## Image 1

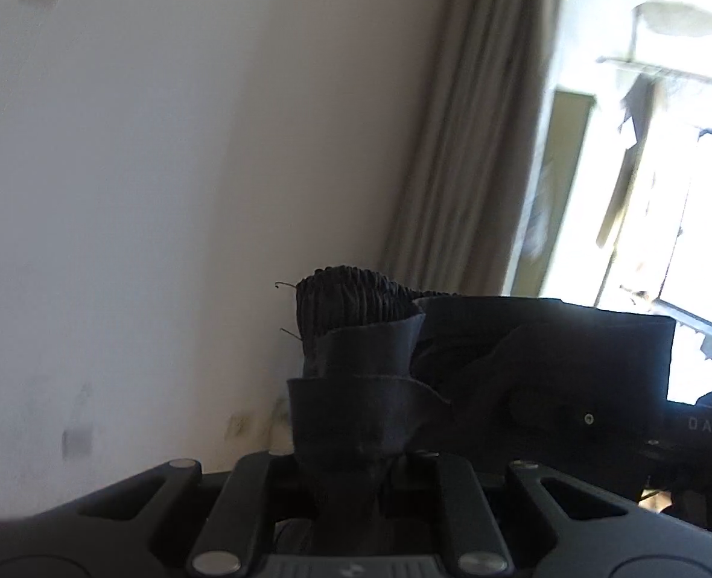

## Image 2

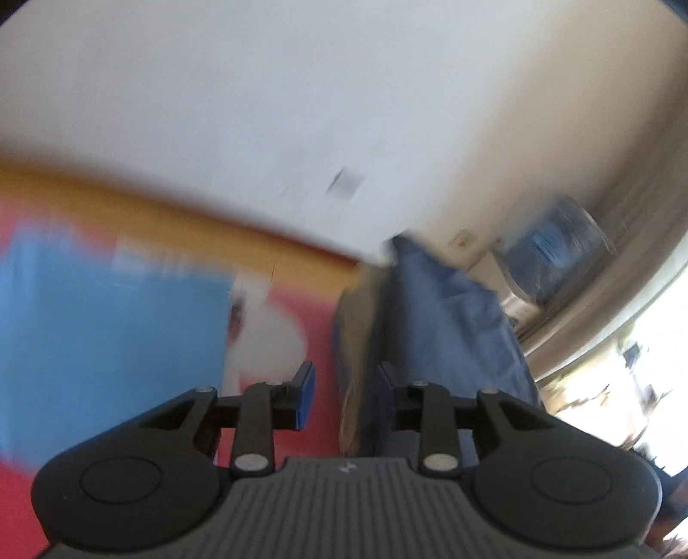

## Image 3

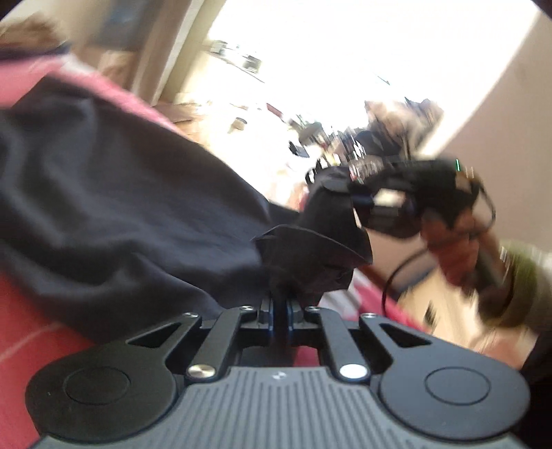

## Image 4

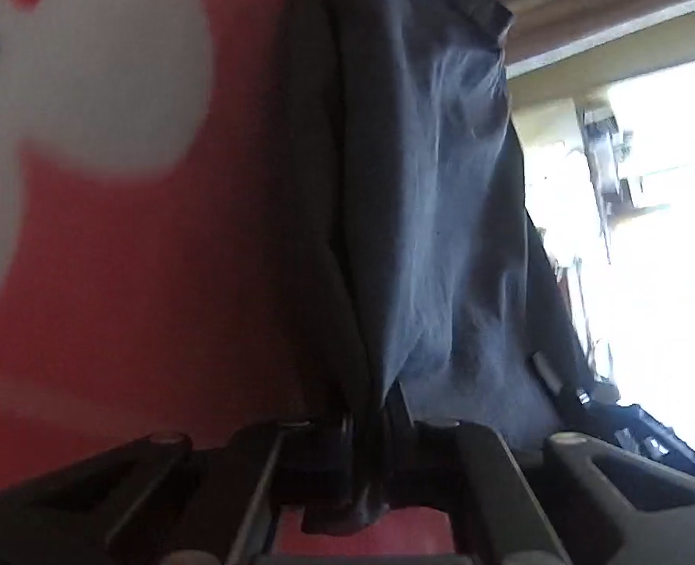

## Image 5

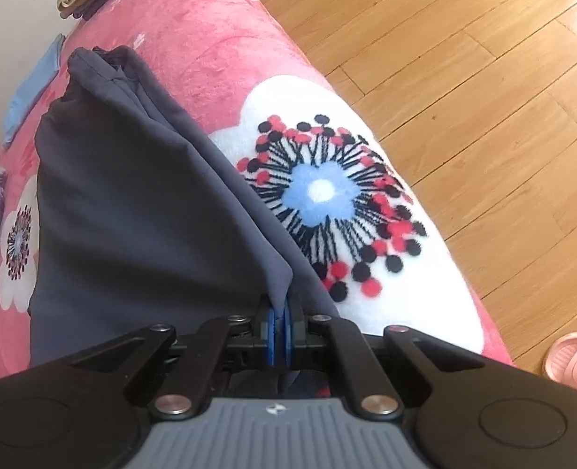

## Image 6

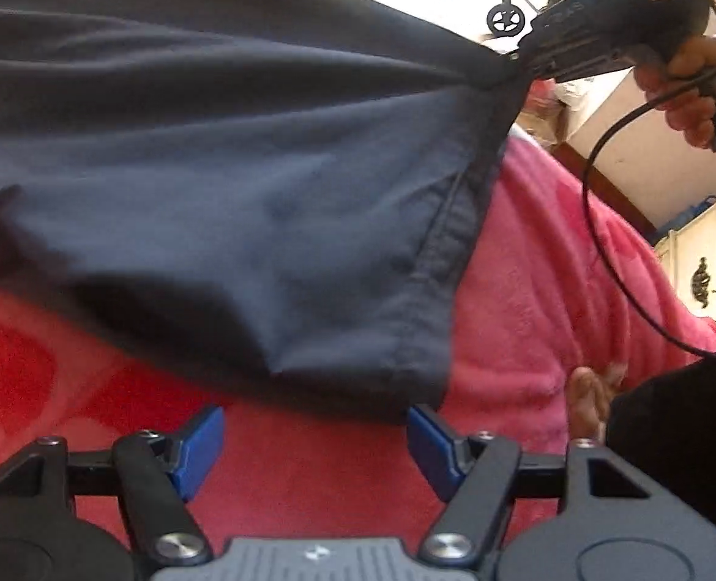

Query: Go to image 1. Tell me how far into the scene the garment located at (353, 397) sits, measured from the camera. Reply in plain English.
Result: Somewhere near 9.3 centimetres.
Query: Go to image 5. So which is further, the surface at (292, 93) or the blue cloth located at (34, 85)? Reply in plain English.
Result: Farther: the blue cloth located at (34, 85)
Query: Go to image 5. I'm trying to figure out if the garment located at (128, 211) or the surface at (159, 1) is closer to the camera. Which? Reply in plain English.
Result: The garment located at (128, 211), it seems.
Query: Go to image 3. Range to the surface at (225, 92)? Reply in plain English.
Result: Estimated at 191.0 centimetres.
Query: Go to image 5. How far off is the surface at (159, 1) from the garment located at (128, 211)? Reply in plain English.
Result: Roughly 34.7 centimetres.
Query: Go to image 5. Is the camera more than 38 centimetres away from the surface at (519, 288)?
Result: Yep.
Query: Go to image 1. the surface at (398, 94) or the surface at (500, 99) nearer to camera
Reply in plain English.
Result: The closer one is the surface at (500, 99).
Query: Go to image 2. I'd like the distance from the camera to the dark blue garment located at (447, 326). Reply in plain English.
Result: About 30.1 centimetres from the camera.
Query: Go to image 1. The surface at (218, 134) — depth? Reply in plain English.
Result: I'd say 98.5 centimetres.
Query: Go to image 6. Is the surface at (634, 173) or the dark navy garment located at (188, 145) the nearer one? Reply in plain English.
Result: The nearer one is the dark navy garment located at (188, 145).
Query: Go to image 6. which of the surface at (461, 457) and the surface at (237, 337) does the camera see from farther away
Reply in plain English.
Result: The surface at (237, 337) lies farther out.
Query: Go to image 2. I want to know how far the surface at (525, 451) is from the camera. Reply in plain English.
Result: Somewhere near 6.1 centimetres.
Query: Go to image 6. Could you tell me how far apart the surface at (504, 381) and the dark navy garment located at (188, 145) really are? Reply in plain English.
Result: Around 19.6 centimetres, point to point.
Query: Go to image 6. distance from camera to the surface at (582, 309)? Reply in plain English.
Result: The depth is 27.2 centimetres.
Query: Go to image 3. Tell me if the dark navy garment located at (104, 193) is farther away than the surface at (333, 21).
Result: Nope.
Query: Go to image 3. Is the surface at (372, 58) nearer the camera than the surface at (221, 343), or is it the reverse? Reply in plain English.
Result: The surface at (221, 343) is the nearer one.
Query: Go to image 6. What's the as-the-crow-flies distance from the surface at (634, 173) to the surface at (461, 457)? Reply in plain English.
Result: It's about 127.9 centimetres.
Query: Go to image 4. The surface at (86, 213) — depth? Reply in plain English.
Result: About 14.2 centimetres from the camera.
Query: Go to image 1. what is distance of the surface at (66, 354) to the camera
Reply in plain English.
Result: I'd say 89.3 centimetres.
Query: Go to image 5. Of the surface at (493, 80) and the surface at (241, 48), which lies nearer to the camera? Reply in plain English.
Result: the surface at (241, 48)
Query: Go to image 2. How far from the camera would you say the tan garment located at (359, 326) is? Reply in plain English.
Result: 29.2 centimetres.
